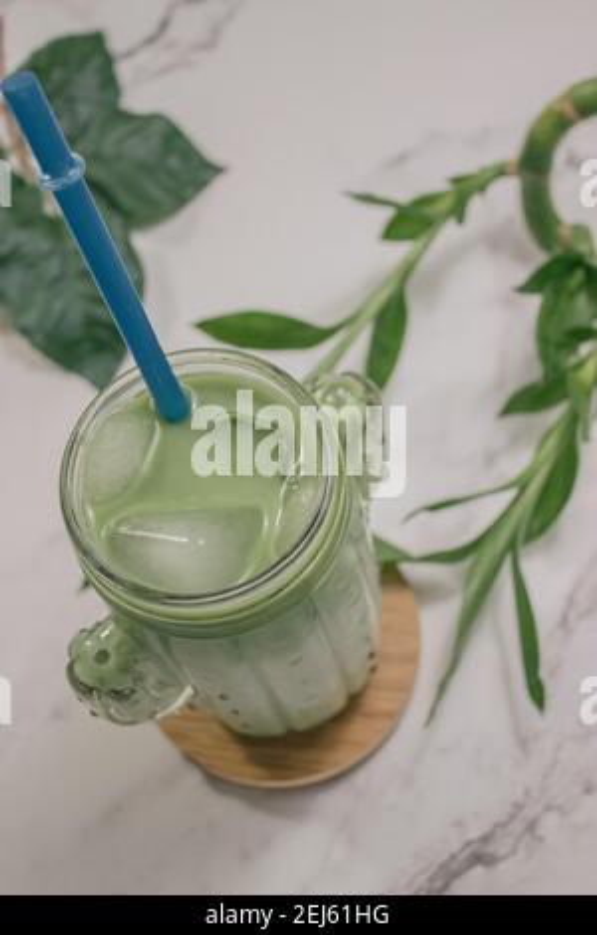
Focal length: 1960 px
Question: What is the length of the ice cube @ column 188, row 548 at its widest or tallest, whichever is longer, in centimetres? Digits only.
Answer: 4.5

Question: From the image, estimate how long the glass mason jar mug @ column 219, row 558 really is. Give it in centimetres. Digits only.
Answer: 11.6

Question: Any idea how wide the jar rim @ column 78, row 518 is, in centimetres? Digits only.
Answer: 7.6

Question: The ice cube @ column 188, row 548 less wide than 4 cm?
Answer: Yes

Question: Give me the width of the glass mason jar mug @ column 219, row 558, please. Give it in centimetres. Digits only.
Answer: 8.2

